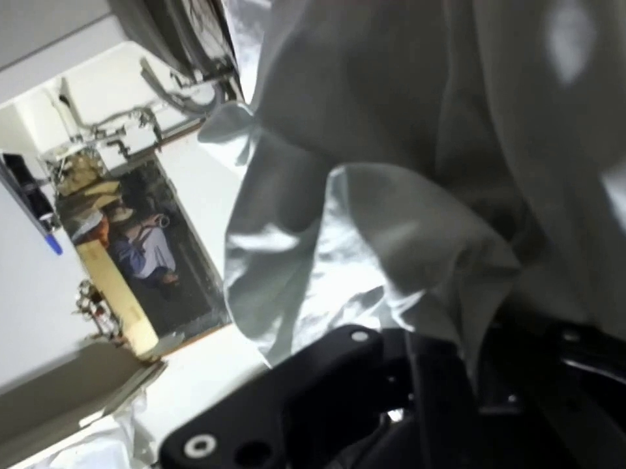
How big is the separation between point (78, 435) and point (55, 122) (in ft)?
3.36

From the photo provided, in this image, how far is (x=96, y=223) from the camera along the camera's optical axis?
184.7 cm

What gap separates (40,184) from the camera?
185.9 centimetres

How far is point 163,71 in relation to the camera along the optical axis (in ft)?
5.42

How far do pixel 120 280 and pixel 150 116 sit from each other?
619 millimetres

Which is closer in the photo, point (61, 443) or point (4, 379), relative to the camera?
point (61, 443)

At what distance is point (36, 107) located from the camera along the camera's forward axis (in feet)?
5.38

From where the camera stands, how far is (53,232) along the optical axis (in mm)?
1849

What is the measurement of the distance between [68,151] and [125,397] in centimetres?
90.4

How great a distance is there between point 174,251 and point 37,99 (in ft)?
2.16

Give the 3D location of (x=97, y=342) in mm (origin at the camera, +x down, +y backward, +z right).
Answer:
(406, -1861, -805)

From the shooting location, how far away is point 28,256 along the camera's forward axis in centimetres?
186.5

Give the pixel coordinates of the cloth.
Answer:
(399, 221)

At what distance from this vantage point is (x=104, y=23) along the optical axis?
4.114ft

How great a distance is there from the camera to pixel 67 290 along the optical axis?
186.3 cm

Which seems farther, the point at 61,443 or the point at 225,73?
the point at 225,73

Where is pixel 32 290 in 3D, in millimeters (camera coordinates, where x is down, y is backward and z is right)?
(209, -1871, -1041)
